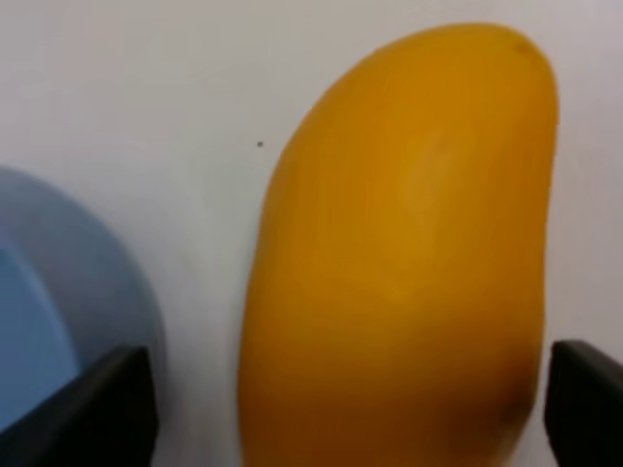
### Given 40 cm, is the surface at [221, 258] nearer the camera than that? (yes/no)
yes

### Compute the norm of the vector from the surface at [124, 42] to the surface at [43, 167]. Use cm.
3.9 cm

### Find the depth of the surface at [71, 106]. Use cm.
15.2 cm

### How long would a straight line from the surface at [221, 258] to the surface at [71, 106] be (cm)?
5.5 cm

